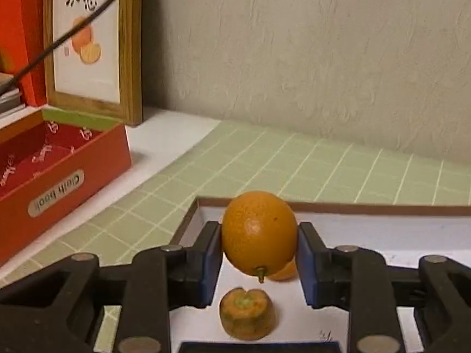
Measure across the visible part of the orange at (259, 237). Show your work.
Physical size ≈ 3.3 cm
Edges: (259, 191), (259, 279)
Size in pixels = 279 − 191 = 88 px
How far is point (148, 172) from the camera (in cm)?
45.9
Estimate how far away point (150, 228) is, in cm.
35.9
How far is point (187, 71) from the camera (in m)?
0.615
